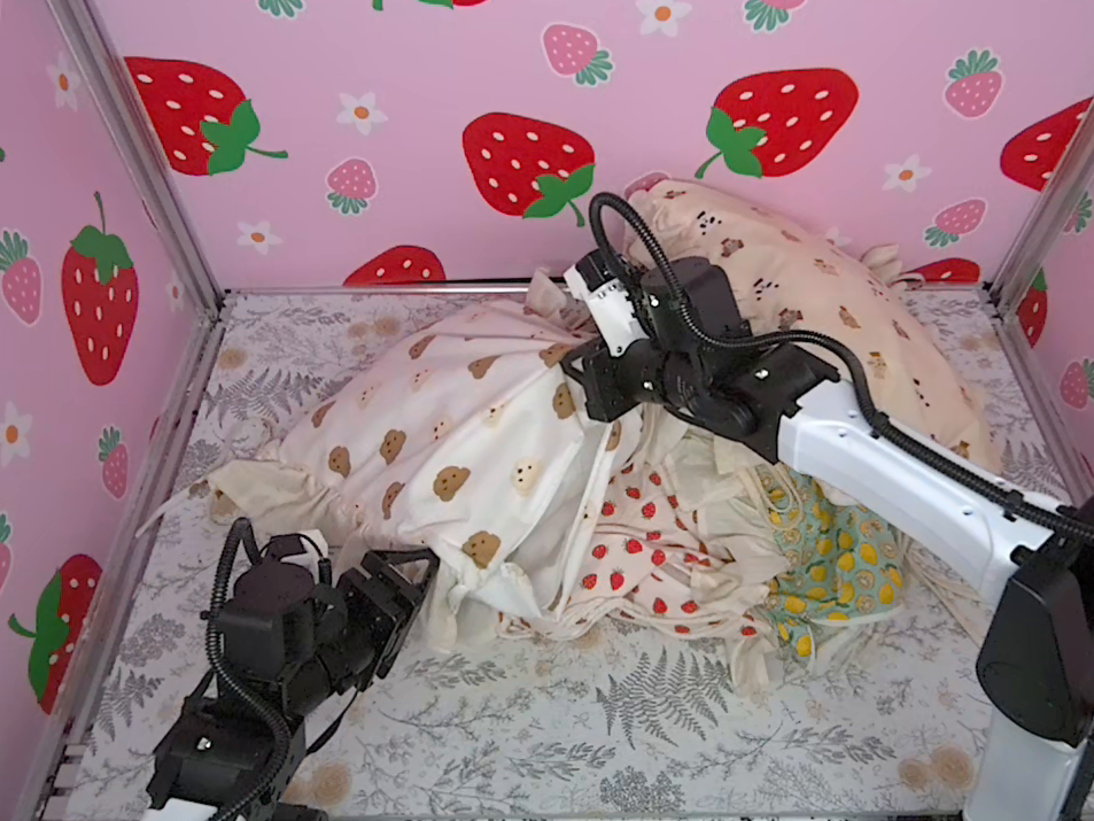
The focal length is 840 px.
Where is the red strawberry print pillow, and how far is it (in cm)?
(675, 543), 90.5 cm
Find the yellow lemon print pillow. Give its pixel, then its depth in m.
(839, 559), 0.881 m
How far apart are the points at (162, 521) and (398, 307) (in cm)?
42.9
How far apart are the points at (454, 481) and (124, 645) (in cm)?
43.3
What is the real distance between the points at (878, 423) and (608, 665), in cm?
46.7
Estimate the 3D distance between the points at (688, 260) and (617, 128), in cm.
46.6
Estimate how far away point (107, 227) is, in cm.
101.1
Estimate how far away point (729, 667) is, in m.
0.886
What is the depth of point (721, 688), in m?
0.878
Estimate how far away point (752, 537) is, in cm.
88.1
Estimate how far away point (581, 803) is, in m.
0.808
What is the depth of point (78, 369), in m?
0.957
